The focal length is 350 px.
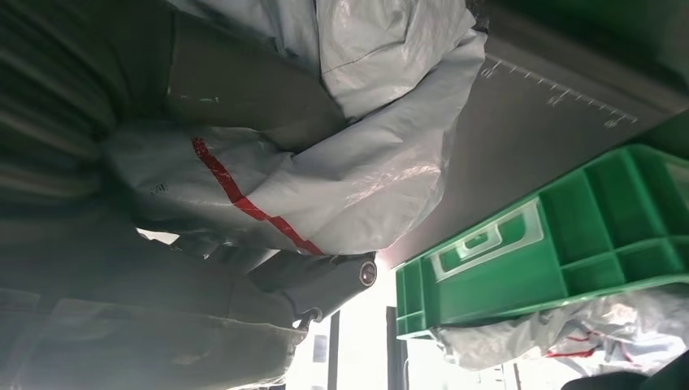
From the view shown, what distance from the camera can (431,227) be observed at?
14.22 inches

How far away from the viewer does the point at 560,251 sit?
0.27 metres
